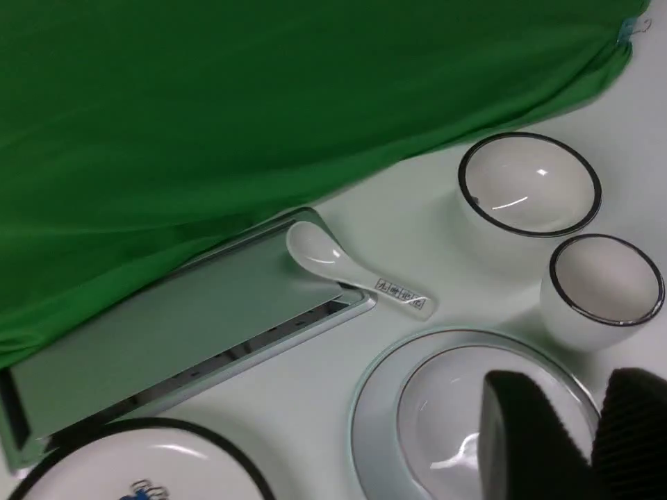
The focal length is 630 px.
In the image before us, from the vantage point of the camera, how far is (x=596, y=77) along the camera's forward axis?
63.3cm

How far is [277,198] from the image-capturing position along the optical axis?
52.3 centimetres

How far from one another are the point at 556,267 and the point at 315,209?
0.688 ft

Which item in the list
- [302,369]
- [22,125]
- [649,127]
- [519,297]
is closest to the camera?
[22,125]

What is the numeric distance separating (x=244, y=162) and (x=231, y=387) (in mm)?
171

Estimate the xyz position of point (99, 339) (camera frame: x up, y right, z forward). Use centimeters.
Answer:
(-6.7, -17.6, 46.9)

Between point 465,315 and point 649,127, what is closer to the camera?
point 465,315

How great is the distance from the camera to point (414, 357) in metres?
0.46

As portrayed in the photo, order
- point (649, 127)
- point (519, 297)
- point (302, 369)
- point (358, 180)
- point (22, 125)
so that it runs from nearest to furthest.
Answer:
point (22, 125)
point (302, 369)
point (519, 297)
point (358, 180)
point (649, 127)

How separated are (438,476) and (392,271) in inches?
6.94

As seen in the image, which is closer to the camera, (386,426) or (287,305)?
(386,426)

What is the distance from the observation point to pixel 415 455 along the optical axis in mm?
389

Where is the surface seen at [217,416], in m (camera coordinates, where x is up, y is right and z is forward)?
(-0.118, -0.082, 0.443)

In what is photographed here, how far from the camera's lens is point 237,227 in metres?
0.52

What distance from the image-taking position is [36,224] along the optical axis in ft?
1.38

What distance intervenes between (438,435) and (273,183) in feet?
0.78

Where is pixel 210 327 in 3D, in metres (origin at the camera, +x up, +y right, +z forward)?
(-0.059, -0.094, 0.477)

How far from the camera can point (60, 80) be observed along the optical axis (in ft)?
1.16

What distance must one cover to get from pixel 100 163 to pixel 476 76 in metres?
0.33

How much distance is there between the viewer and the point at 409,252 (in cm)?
52.4

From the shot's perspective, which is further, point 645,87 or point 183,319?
point 645,87

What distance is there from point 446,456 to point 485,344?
92 millimetres

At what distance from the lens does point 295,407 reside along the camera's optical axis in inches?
17.64
